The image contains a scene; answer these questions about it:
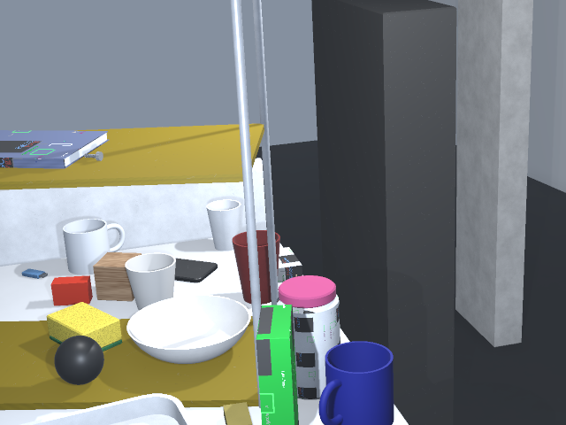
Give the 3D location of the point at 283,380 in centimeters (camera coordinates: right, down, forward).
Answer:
(0.0, 18.4, 101.9)

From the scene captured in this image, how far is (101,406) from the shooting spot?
117.5 cm

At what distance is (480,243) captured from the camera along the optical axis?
10.839 feet

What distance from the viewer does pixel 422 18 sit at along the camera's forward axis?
2219mm

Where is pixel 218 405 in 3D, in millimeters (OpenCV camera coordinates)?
(-84, 253, 1214)

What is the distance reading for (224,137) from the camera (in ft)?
4.187

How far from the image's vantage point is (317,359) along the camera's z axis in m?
1.194

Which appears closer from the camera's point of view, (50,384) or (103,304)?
(50,384)

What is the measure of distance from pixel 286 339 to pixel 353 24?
5.117ft

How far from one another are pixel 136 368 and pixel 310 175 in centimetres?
414.7

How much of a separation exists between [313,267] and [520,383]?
126.1cm

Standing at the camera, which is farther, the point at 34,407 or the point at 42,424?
the point at 34,407

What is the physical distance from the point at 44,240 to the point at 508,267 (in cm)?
187.2

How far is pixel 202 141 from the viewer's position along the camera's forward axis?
126.4 centimetres

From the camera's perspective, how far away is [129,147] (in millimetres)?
1254

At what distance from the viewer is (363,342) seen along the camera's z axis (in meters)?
1.179

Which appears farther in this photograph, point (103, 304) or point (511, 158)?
point (511, 158)
